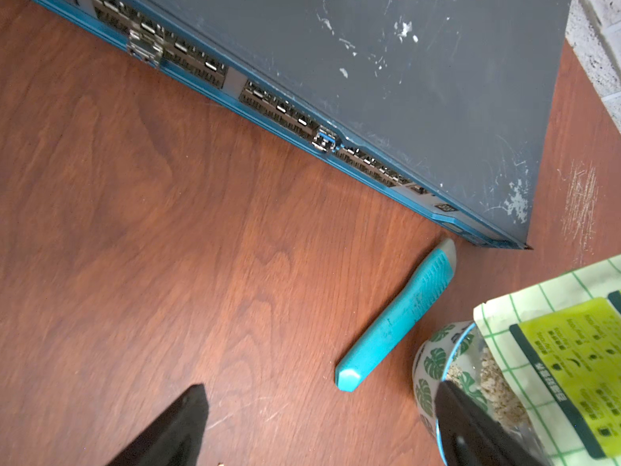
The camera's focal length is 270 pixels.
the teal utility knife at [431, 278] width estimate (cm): 2.7
